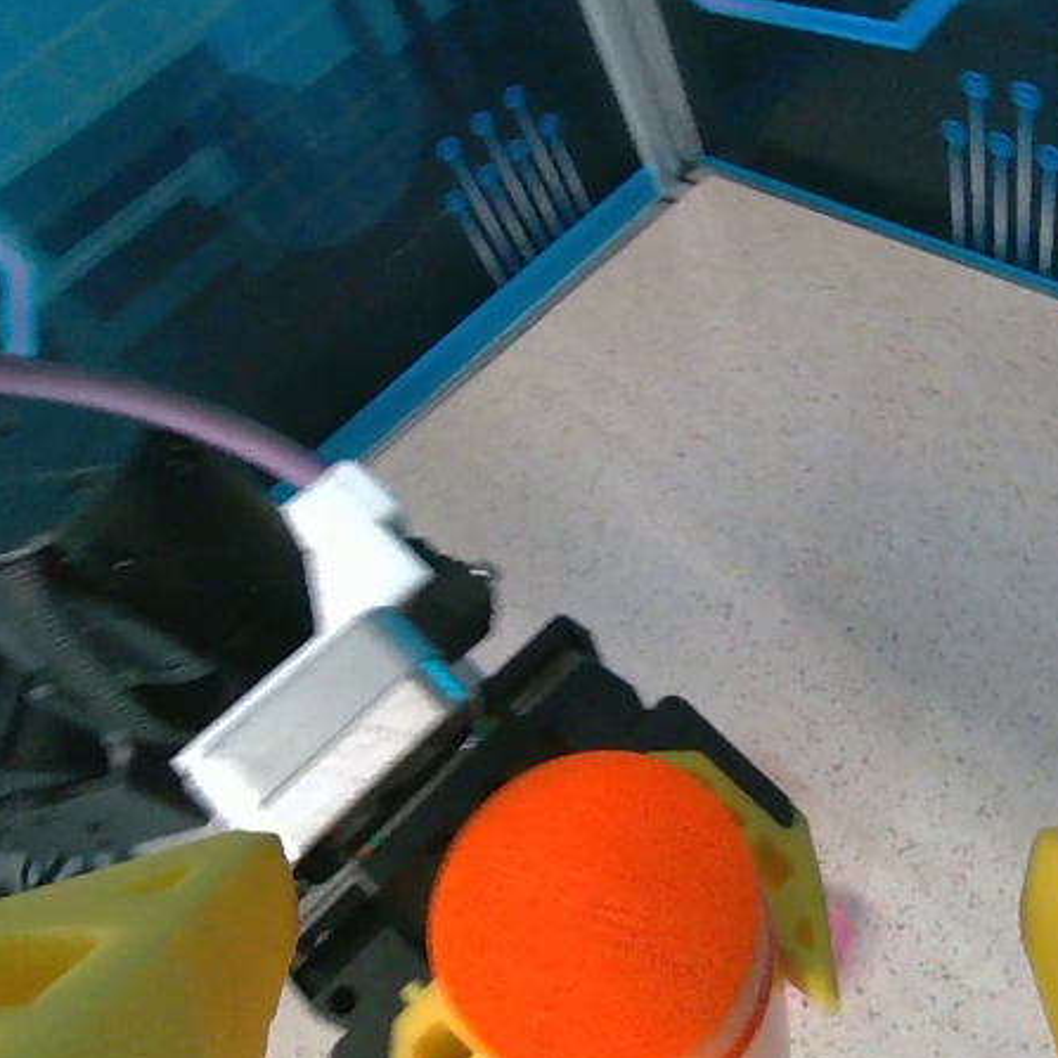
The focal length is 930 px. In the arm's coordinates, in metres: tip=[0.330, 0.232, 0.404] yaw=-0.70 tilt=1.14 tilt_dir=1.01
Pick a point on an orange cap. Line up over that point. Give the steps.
Orange cap: pixel (595, 907)
Going straight down, the gripper lands at: (752, 971)
Offset right in the image: about -0.022 m
Offset up in the image: about 0.009 m
Image right, in the arm's axes = (cos(yaw), sin(yaw)) = (cos(-0.70), sin(-0.70)) = (0.765, -0.644)
Image up, in the arm's axes = (-sin(yaw), cos(yaw)) = (0.644, 0.765)
Move = offset right * image right + offset up * image up = -0.022 * (0.765, -0.644) + 0.009 * (0.644, 0.765) = (-0.011, 0.021) m
New position = tip + move = (0.330, 0.232) + (-0.011, 0.021) = (0.319, 0.253) m
Length of the move = sqrt((-0.011)^2 + 0.021^2) = 0.024 m
Lined up before moving (within 0.02 m)? 0.024 >= 0.02, so no
